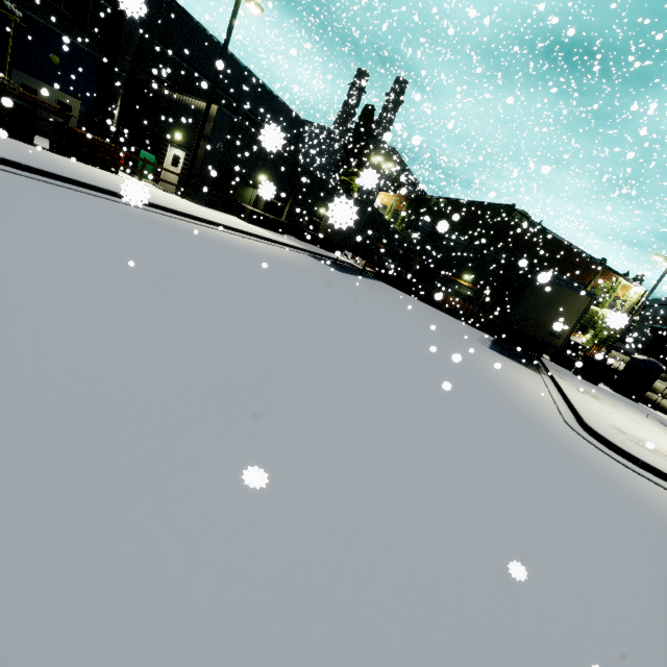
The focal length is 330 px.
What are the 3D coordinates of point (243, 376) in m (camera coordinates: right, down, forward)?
(-1.12, 0.53, 4.12)

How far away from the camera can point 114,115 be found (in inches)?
765

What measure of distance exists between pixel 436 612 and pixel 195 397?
2.70 m

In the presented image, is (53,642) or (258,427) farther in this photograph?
(258,427)

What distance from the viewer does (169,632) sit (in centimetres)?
163

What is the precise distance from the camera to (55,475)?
2090mm

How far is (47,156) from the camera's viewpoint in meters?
11.8

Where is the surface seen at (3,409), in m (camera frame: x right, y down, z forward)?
(-2.34, 0.53, 2.36)

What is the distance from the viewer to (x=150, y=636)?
1.58m

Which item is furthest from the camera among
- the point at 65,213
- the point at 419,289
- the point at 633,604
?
the point at 419,289

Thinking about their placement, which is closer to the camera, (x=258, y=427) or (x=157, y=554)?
(x=157, y=554)

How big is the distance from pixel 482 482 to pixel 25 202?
9.79 m

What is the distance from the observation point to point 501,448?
555 cm

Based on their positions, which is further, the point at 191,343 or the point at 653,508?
the point at 653,508

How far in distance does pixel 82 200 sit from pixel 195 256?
3.73 m

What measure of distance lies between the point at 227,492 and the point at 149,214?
38.7ft

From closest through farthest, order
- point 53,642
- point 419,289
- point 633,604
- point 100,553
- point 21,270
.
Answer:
1. point 53,642
2. point 100,553
3. point 633,604
4. point 21,270
5. point 419,289

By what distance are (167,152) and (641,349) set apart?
169ft

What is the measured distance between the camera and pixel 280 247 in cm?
1883

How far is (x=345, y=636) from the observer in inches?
76.4

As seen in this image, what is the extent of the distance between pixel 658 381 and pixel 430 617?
109 ft

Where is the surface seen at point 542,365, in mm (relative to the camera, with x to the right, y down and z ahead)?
(12032, 1830, 19203)

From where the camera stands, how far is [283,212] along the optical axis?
25000 mm
